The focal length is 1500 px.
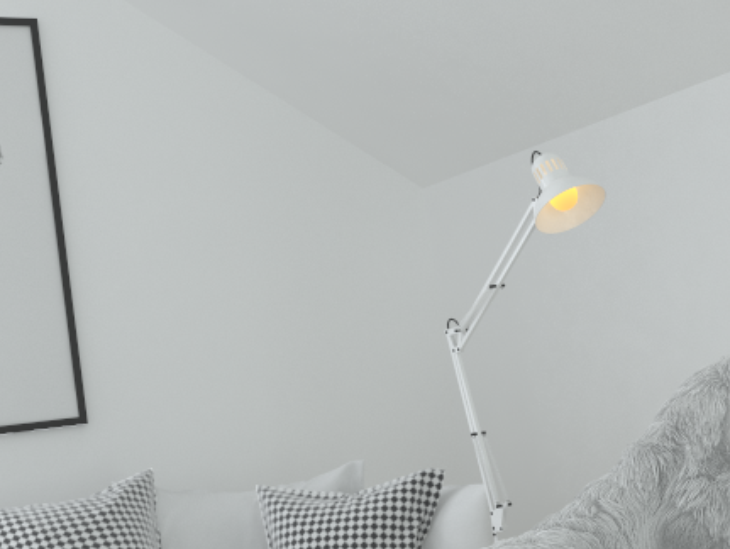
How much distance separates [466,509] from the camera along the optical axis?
10.7 feet

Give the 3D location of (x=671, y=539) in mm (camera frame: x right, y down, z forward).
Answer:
(548, 474, 2649)

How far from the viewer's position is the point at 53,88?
13.2ft

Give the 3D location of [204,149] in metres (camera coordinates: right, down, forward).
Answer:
(-0.45, -0.34, 4.22)

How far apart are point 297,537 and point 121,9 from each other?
163cm

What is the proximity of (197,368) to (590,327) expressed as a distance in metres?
1.07

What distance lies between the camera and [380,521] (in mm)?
3301

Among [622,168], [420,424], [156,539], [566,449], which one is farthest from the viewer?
[420,424]

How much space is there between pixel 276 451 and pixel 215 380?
0.27 metres

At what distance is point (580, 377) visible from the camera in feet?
13.1

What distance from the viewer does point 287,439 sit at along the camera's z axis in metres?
4.21

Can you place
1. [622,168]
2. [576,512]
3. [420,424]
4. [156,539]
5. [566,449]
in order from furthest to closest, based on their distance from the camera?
[420,424], [566,449], [622,168], [156,539], [576,512]

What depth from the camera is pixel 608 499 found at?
8.84ft

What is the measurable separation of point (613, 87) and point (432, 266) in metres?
1.04

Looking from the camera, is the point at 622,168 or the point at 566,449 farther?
the point at 566,449

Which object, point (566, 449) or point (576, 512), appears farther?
point (566, 449)

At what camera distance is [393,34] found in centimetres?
383

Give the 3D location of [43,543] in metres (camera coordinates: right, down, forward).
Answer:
(-0.70, 0.59, 3.29)

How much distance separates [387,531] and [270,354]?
104 cm

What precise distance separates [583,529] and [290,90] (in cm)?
203

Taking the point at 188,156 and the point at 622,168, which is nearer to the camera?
the point at 622,168

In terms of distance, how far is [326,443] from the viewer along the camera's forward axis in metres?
4.26

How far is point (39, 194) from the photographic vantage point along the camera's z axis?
3.95 meters
